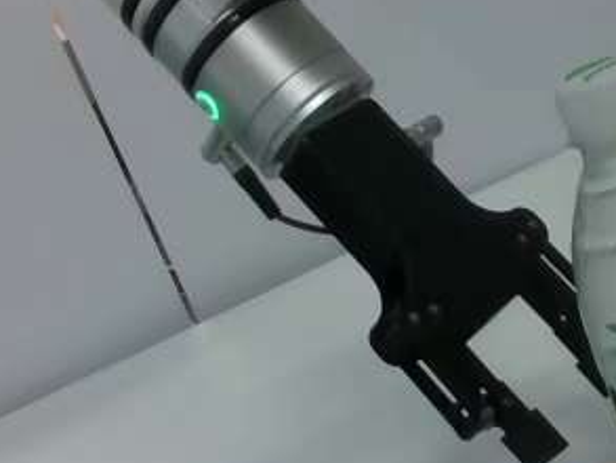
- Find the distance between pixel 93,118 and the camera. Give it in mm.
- 900 millimetres.
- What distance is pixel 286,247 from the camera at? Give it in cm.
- 94.8 centimetres.
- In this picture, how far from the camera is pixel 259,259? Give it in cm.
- 94.6 centimetres.
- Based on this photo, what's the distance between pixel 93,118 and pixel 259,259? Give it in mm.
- 155 millimetres.
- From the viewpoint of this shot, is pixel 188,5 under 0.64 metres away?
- Yep.
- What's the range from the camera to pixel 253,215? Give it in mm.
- 939 millimetres.
